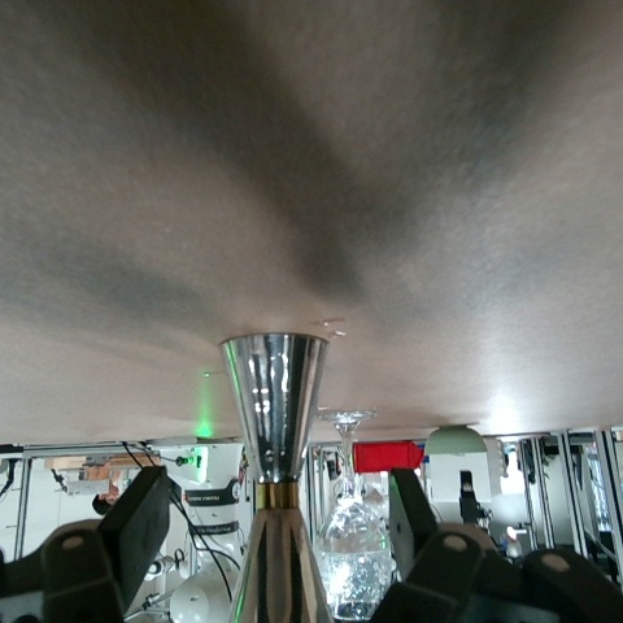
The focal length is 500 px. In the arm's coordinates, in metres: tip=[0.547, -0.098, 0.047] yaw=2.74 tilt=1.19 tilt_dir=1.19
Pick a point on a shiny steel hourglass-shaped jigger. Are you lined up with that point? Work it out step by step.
Shiny steel hourglass-shaped jigger: at (271, 430)
Spot straight below the gripper: (277, 506)
Error right in the image ~ 0.000 m
Error up in the image ~ 0.008 m
Image right, in the arm's axes = (cos(yaw), sin(yaw)) = (cos(2.74), sin(2.74)) = (-0.920, 0.391)
Image up, in the arm's axes = (-sin(yaw), cos(yaw)) = (-0.391, -0.920)
Move = error right * image right + error up * image up = 0.000 * (-0.920, 0.391) + 0.008 * (-0.391, -0.920) = (-0.003, -0.007) m
New position = tip + move = (0.547, -0.098) + (-0.003, -0.007) = (0.544, -0.105) m
Distance to move = sqrt((-0.003)**2 + (-0.007)**2) = 0.008 m
Lined up (within 0.02 m)? 0.008 < 0.02, so yes
